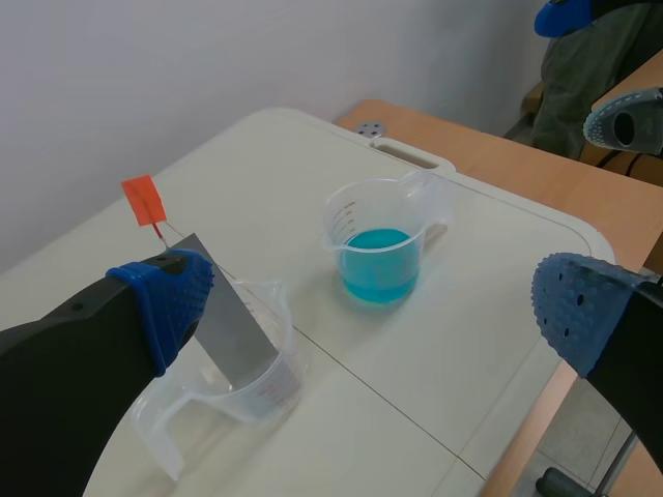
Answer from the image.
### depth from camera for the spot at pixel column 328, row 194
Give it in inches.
about 20.0 in

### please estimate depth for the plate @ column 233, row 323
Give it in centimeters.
about 32.1 cm

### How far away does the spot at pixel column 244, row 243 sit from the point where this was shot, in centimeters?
about 47.5 cm

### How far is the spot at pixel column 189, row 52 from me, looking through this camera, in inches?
about 27.3 in

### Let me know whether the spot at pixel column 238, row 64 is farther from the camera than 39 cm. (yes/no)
yes

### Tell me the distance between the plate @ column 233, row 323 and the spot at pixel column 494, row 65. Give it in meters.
about 1.613 m

